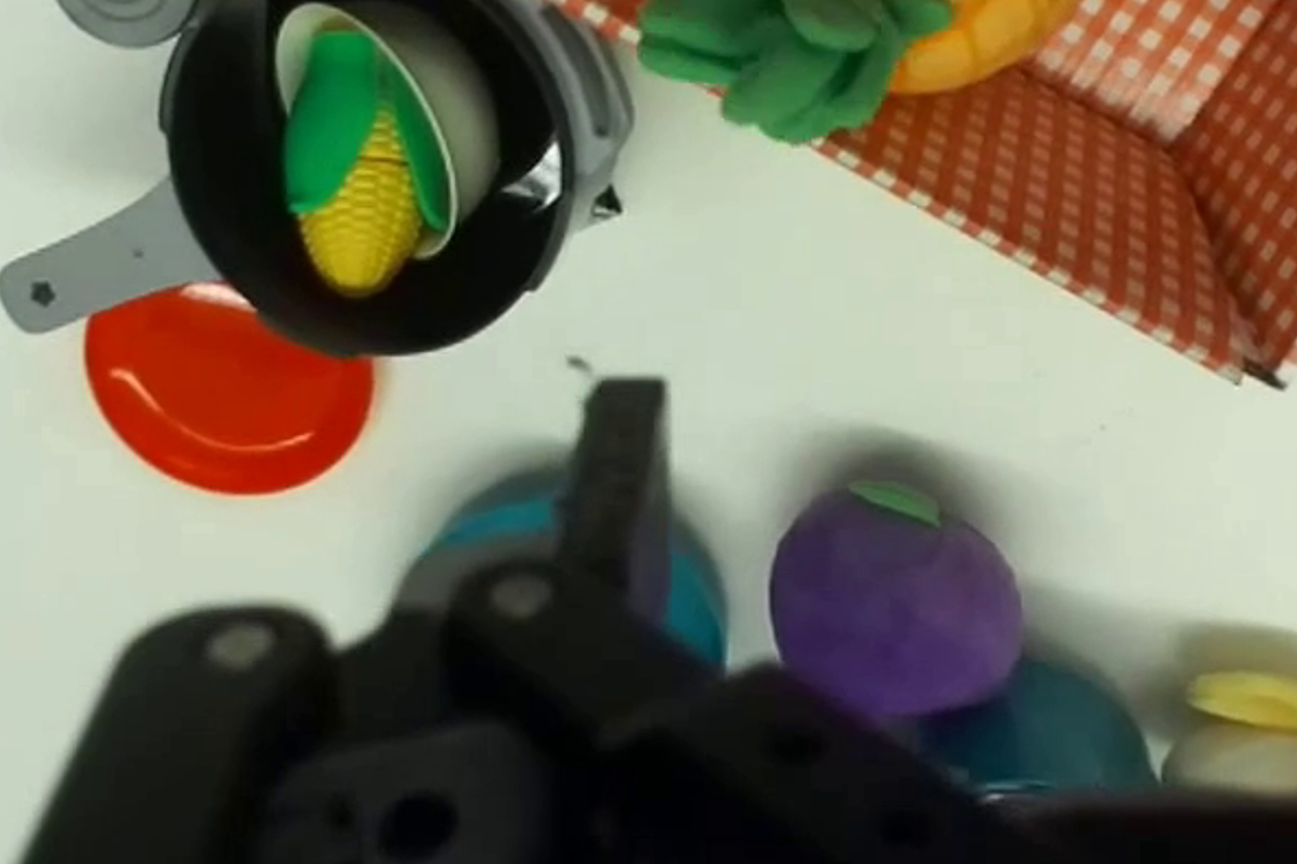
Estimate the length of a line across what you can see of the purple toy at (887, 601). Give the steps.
Physical size ~ 8.4 cm
Edges: (784, 540), (1009, 675)
Size in pixels = sqrt((1009 - 784)**2 + (675 - 540)**2) = 262 px
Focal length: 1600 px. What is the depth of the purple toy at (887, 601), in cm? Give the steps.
Distance from the camera = focal length * physical size / size in pixels = 1600 * 8.4 / 262 = 51.3 cm
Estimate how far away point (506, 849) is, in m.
0.116
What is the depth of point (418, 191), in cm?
46.4
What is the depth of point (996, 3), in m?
0.395
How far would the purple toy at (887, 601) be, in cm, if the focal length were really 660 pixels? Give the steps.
Distance from the camera = focal length * physical size / size in pixels = 660 * 8.4 / 262 = 21.2 cm
